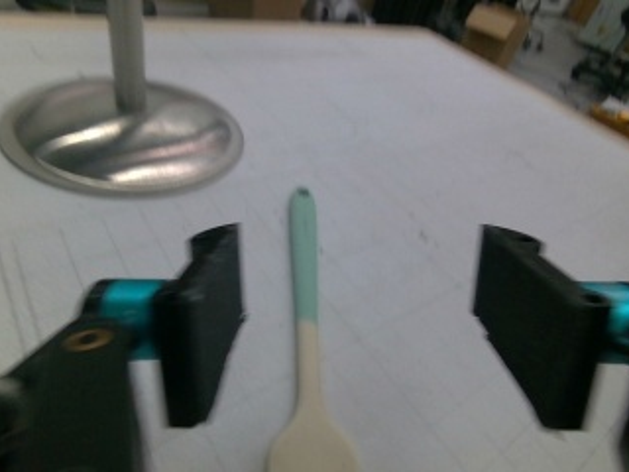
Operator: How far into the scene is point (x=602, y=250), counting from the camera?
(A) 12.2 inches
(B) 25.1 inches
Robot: (A)
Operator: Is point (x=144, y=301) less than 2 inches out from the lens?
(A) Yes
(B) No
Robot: (B)
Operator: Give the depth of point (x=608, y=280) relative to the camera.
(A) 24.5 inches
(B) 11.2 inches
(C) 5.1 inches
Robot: (B)
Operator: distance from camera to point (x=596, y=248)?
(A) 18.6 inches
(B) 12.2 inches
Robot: (B)
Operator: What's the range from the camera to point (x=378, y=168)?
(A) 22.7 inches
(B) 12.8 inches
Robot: (B)
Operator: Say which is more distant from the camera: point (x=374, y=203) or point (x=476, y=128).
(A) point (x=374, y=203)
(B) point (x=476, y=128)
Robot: (B)
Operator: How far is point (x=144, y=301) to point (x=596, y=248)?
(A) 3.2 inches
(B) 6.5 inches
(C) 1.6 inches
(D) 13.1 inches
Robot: (D)
